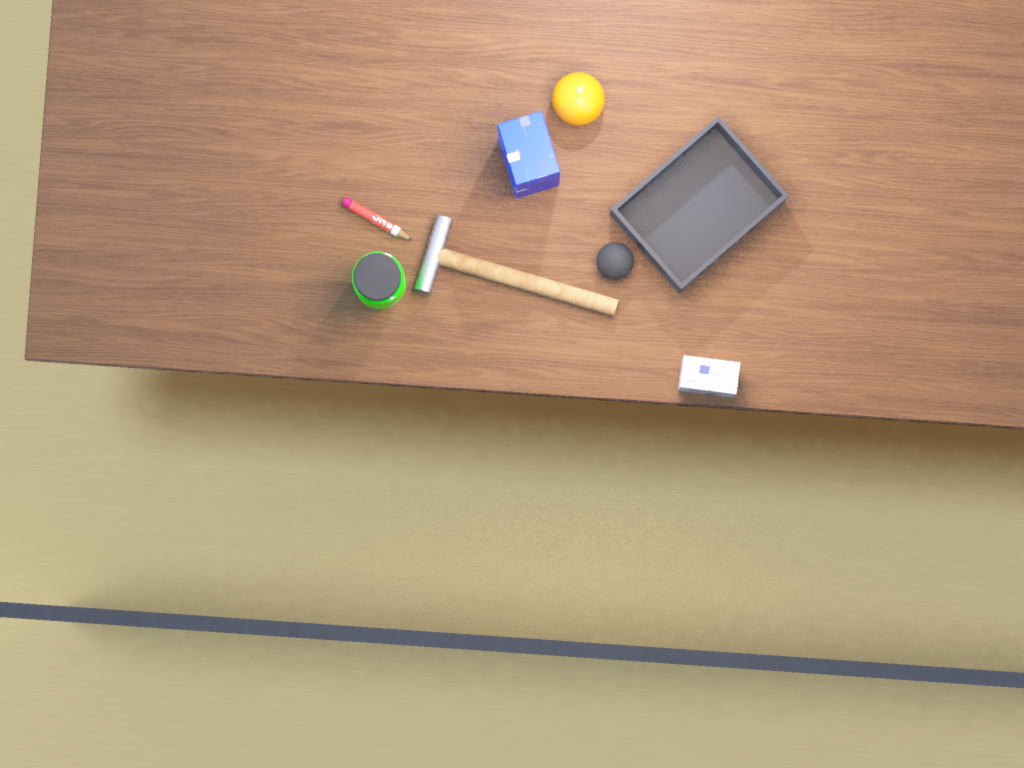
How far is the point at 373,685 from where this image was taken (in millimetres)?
6115

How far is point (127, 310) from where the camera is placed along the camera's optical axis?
5.386 m

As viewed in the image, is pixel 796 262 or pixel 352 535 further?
pixel 352 535

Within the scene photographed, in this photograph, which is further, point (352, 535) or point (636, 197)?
point (352, 535)

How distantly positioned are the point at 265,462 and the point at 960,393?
1.301 metres

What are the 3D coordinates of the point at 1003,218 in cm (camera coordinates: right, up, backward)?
(70.6, 23.8, -539.2)

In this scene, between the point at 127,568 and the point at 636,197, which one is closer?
the point at 636,197

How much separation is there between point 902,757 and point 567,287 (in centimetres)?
119.0

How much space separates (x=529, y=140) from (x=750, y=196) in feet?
1.186

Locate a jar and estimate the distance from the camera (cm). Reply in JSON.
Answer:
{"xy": [378, 280], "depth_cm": 527.2}

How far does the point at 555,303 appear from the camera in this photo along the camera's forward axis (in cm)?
538.5

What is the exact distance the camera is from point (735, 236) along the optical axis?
5319 mm

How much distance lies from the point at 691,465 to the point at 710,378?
850 mm

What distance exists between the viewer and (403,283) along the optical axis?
5.304 m

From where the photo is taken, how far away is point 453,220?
211.70 inches

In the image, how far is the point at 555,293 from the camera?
17.593ft

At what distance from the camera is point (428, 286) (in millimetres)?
5362

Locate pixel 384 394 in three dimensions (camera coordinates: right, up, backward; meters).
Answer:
(-0.209, -0.017, -6.147)
